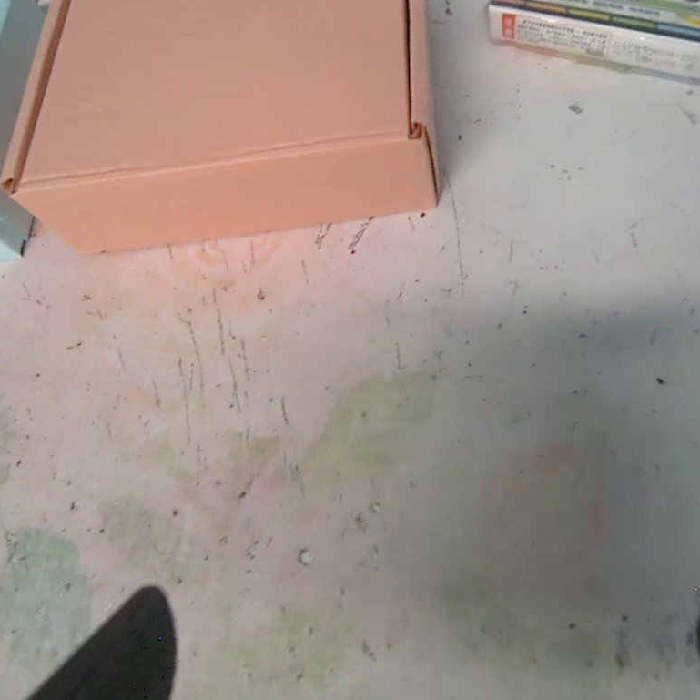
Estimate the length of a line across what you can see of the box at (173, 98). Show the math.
Actual size ≈ 15.5 cm
Edges: (18, 122), (428, 61)
Size in pixels = sqrt((428 - 18)^2 + (122 - 61)^2) = 415 px
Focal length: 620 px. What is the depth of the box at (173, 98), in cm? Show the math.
Distance = focal length * actual size / size in pixels = 620 * 15.5 / 415 = 23.2 cm
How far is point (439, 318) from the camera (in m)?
0.22
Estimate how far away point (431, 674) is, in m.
0.18
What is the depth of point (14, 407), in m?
0.23
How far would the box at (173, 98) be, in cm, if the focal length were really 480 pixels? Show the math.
Distance = focal length * actual size / size in pixels = 480 * 15.5 / 415 = 17.9 cm
